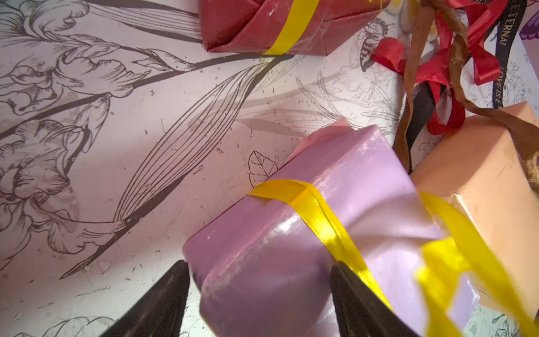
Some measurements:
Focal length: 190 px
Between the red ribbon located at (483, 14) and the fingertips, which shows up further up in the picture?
the red ribbon located at (483, 14)

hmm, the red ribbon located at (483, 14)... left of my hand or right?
right

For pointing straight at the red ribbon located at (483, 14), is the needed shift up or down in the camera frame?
up

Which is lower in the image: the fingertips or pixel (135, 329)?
pixel (135, 329)

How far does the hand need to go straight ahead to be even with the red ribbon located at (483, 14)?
about 9.6 inches

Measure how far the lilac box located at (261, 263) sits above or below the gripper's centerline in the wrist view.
up by 0.6 inches

